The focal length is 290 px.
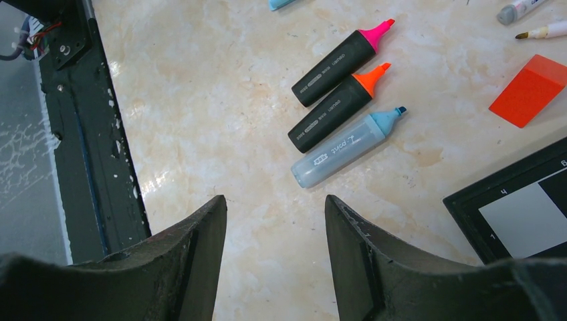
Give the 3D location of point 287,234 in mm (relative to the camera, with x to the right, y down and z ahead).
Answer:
(4, 63, 253)

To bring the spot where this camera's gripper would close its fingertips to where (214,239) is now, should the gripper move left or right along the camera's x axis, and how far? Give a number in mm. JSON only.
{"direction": "left", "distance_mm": 24}

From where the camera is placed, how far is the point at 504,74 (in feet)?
0.68

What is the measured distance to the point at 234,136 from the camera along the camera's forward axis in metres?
0.29

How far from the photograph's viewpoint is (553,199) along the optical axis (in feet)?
0.56

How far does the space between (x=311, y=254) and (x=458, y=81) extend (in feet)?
0.59

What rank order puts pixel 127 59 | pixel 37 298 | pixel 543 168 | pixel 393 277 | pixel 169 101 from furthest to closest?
pixel 127 59
pixel 169 101
pixel 543 168
pixel 393 277
pixel 37 298

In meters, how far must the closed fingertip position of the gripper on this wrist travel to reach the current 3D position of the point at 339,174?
0.11

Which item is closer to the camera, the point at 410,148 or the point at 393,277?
the point at 393,277

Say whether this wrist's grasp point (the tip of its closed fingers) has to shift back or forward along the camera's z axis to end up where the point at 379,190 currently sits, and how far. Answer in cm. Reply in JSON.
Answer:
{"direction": "forward", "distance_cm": 8.0}

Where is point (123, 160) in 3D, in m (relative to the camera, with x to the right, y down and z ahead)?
(-0.190, -0.002, 0.341)

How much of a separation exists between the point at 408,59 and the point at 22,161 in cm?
51.5

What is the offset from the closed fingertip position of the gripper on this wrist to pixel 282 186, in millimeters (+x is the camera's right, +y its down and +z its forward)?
(3, 1, 112)

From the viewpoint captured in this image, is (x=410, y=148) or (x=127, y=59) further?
(x=127, y=59)

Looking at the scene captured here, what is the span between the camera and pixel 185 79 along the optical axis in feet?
1.06

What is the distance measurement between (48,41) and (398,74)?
1.602 ft

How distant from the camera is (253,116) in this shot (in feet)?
0.93

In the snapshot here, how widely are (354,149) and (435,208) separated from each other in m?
0.07

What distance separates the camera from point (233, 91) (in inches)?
11.63

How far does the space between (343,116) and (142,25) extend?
0.961 feet

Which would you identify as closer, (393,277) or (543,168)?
(393,277)

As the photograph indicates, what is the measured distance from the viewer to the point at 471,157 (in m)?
0.21

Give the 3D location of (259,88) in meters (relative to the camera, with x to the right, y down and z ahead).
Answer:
(-0.024, -0.073, 0.285)

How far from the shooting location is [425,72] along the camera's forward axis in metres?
0.23

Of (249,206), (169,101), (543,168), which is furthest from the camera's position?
(169,101)

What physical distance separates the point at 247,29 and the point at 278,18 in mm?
35

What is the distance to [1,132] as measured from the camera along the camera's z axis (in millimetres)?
441
